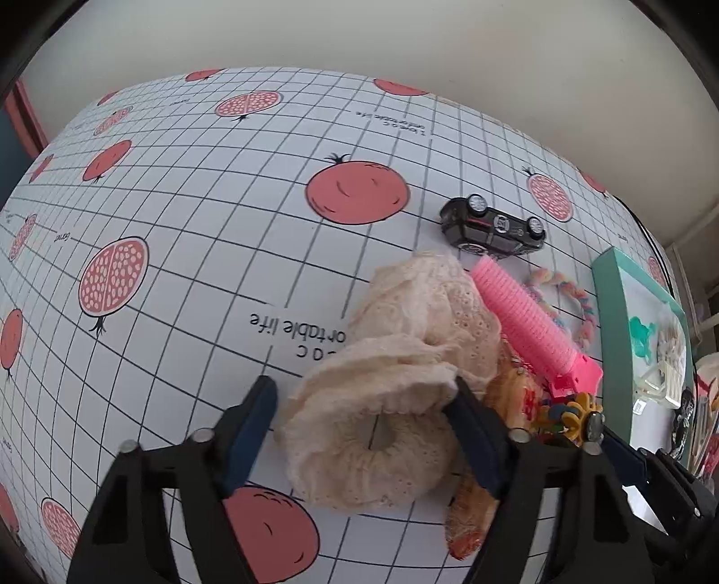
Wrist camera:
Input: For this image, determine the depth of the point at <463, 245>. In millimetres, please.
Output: ~158 mm
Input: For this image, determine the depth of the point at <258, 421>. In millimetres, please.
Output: ~85 mm
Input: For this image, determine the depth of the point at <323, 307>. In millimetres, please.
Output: ~141 mm
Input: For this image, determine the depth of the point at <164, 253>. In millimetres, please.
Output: ~141 mm
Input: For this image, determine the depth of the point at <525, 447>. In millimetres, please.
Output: ~62 mm
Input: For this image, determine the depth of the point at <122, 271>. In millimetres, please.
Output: ~133 mm
